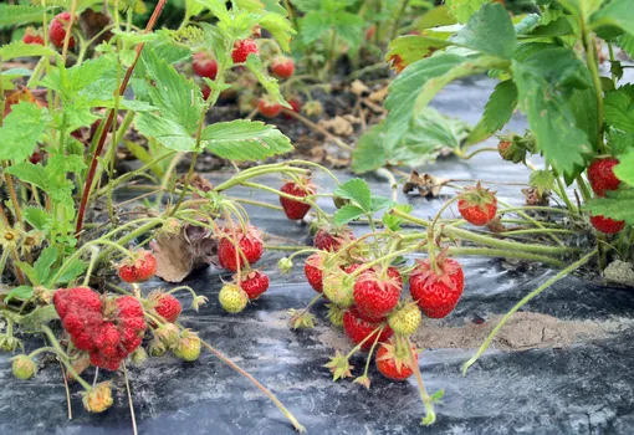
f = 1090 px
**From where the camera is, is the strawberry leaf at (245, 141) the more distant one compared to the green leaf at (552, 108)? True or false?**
True

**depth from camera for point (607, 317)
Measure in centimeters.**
Close to 69.4 centimeters.

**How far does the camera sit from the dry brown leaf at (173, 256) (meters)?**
It's roughly 0.768 meters from the lens.

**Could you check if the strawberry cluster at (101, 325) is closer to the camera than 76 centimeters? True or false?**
True

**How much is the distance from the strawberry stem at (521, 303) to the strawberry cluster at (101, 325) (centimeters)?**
About 24.2 centimeters.

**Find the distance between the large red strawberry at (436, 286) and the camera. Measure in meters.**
Looks like 0.610 meters.

